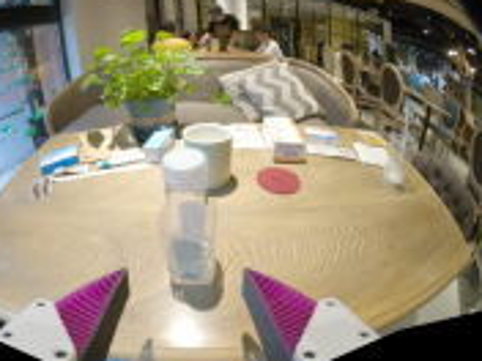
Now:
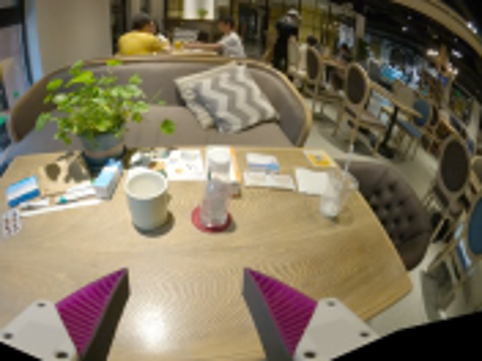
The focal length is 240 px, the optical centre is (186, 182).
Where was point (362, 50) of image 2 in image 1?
[392, 57]
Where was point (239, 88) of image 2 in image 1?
[283, 83]
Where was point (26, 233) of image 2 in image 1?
[57, 198]
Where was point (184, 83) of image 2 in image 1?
[228, 80]
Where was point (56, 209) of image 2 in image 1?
[96, 173]
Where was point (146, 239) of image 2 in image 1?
[207, 198]
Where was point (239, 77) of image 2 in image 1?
[282, 73]
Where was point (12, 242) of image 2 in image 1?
[39, 206]
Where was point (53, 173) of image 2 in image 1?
[96, 141]
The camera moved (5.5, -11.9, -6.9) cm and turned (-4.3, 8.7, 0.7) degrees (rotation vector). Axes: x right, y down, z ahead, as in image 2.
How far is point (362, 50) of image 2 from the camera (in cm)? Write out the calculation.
Same point in image 1: (392, 57)
Lens distortion: too large to triangulate
Depth ≈ 416.6 cm
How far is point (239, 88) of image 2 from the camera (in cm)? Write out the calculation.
Same point in image 1: (283, 83)
Lens distortion: too large to triangulate
Depth ≈ 131.4 cm
